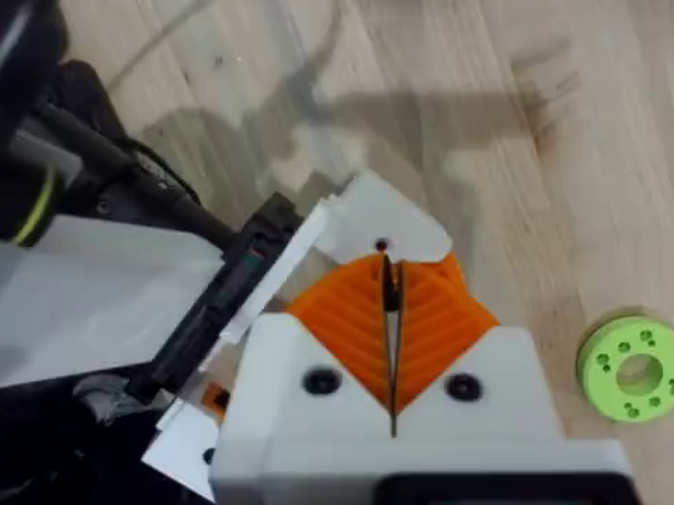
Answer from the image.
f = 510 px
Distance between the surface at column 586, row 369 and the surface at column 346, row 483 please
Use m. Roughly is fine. 0.36 m
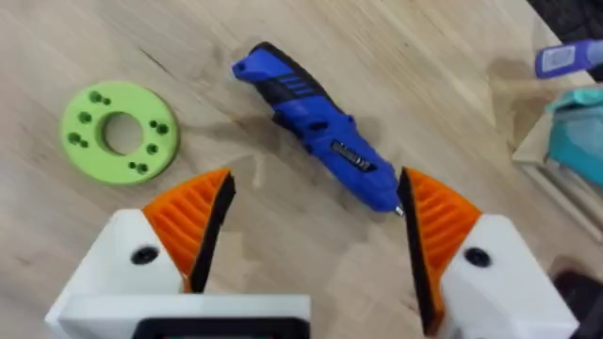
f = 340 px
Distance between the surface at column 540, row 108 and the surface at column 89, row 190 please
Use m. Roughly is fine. 0.49 m
